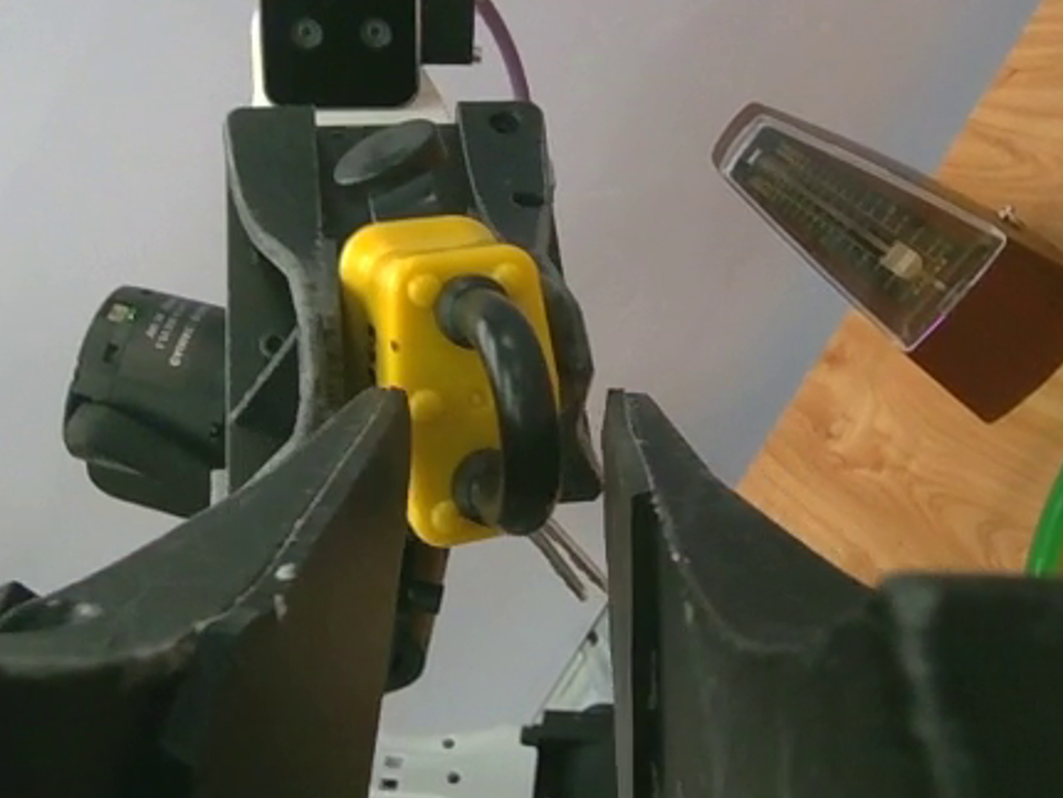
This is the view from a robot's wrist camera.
**How long is the metronome at x=980, y=297 at its longest point? [centimeters] Answer in JSON.**
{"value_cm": 20.9}

**Is the metronome at x=980, y=297's width under 10 centimetres? Answer in JSON.**
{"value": true}

